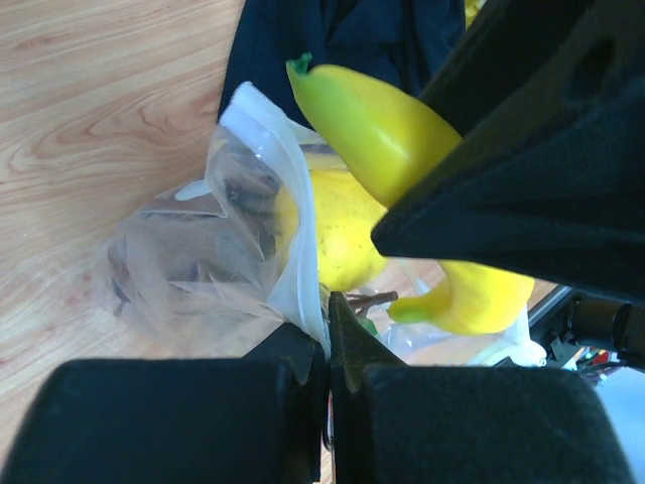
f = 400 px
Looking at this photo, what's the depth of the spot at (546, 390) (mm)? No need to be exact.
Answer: approximately 33 millimeters
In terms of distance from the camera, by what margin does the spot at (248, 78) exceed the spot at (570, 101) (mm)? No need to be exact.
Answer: approximately 274 millimeters
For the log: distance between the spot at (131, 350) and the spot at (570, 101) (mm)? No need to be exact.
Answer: approximately 331 millimeters
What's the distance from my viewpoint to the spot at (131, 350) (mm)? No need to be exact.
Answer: approximately 308 millimeters
